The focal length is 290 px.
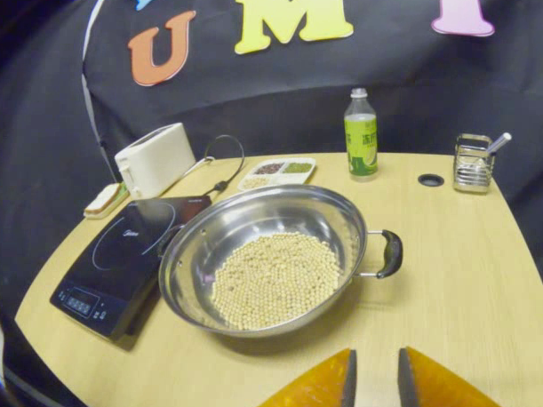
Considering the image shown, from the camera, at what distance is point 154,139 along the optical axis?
72.5 centimetres

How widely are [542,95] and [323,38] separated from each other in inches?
23.39

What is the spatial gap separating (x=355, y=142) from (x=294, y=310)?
0.38 m

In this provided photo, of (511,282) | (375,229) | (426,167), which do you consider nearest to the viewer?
(511,282)

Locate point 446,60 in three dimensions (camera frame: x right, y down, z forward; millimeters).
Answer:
(378, -426, 528)

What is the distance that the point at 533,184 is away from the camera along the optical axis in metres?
0.56

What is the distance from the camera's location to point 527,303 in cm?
21.0

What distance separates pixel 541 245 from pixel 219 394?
1.07 m

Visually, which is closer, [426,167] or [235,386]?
[235,386]

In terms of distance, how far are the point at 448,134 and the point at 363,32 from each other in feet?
1.28

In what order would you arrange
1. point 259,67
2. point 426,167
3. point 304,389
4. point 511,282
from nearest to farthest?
1. point 304,389
2. point 511,282
3. point 426,167
4. point 259,67

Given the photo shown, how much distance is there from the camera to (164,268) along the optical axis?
0.35m

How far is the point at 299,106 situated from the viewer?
777 mm

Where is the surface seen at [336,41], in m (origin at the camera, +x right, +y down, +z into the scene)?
(0.119, -0.488, 0.629)

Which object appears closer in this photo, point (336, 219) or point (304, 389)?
point (304, 389)

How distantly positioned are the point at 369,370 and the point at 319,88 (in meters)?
0.74

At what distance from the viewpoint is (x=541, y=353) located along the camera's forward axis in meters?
0.15

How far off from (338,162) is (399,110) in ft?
0.76

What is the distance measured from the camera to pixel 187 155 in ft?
2.81

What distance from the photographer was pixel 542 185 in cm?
54.7

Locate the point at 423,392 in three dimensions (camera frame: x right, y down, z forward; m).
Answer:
(0.051, 0.082, 0.074)

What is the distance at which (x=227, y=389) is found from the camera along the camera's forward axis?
25.3 cm

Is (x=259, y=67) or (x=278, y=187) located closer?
(x=278, y=187)
